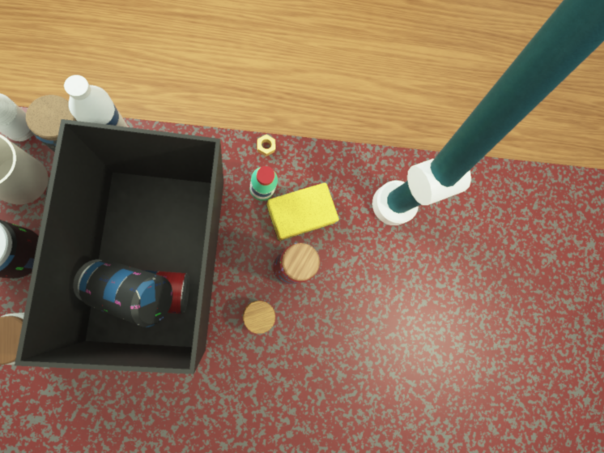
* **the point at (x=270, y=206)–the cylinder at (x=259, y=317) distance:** 8 inches
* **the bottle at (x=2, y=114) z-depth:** 25 inches
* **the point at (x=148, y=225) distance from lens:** 29 inches
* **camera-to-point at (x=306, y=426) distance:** 29 inches
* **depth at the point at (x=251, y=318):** 27 inches
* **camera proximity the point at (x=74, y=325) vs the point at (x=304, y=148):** the point at (x=74, y=325)
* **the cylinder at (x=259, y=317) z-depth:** 27 inches
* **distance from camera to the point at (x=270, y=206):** 29 inches
